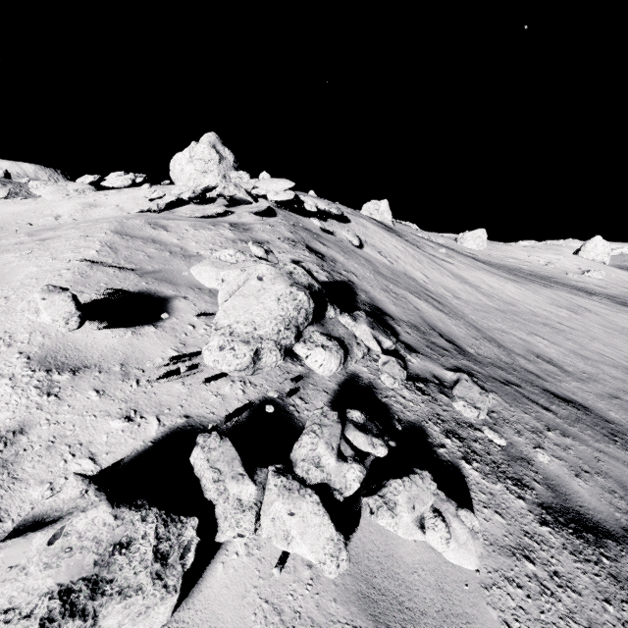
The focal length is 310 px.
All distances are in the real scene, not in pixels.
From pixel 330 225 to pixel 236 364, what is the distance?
11.4 metres

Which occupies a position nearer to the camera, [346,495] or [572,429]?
[346,495]

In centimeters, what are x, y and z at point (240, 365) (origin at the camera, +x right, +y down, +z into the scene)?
(-62, 44, 266)

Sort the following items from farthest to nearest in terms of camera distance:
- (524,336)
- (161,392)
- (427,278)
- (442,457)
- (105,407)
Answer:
(427,278)
(524,336)
(442,457)
(161,392)
(105,407)

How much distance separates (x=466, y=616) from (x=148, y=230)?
7779mm

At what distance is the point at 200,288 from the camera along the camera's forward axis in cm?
491

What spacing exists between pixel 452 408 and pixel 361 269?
15.9 feet

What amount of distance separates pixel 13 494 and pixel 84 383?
3.12 ft

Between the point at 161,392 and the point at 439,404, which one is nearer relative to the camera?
the point at 161,392

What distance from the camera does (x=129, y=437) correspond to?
8.13ft

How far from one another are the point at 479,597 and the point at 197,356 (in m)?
3.18

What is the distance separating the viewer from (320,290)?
13.2ft

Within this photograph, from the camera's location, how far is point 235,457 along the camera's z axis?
7.29ft

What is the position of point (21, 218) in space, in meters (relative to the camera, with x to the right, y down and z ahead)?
(-11.10, -3.63, 11.90)

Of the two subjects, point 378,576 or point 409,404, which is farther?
point 409,404

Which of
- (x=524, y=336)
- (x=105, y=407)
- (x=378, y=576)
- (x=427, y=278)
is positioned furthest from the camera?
(x=427, y=278)

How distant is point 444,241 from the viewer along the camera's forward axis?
37.2m

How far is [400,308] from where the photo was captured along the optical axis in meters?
7.23

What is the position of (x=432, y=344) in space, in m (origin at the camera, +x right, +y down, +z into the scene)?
(2.37, 0.62, 6.29)

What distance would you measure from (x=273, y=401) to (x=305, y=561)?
1.43 meters

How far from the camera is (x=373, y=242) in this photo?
1342 centimetres

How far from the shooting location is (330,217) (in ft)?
46.3

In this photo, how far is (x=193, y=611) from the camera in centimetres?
177
